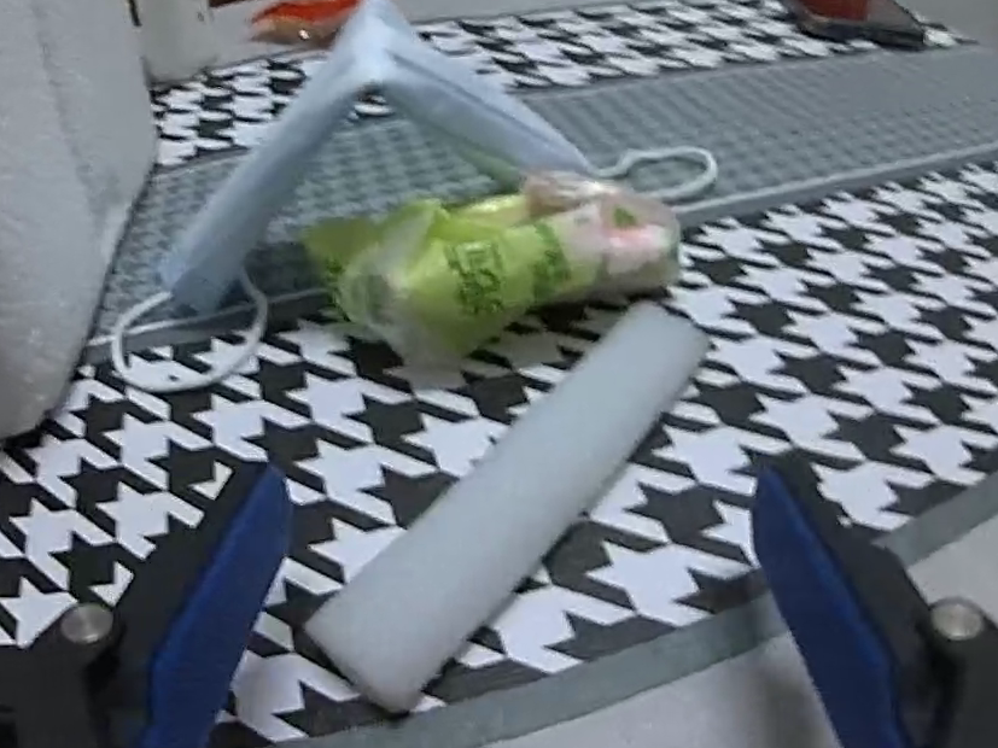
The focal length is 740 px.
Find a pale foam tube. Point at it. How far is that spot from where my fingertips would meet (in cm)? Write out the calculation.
Where the fingertips would meet: pixel (526, 478), depth ≈ 12.9 cm
Pale foam tube: pixel (413, 605), depth ≈ 11.3 cm
Forward = object depth - fingertip depth = 11.3 - 12.9 = -1.6 cm
Right of the fingertips ≈ -1.9 cm
Down from the fingertips ≈ 1.8 cm
Total distance = √(forward² + right² + down²) = √((-1.6)² + (-1.9)² + 1.8²) = 3.1 cm
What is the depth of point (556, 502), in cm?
13.3
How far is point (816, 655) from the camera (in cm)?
8.2
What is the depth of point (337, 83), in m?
0.16
